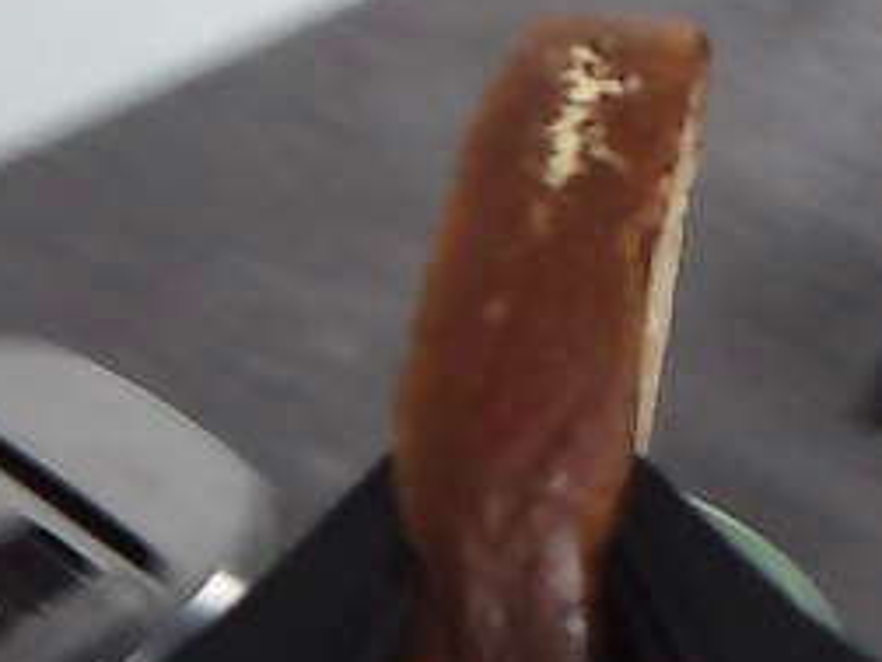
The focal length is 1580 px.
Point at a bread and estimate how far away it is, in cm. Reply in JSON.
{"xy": [547, 359], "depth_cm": 10.3}
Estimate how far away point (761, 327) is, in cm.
79.4
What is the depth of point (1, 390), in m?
0.476
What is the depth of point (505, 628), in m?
0.099
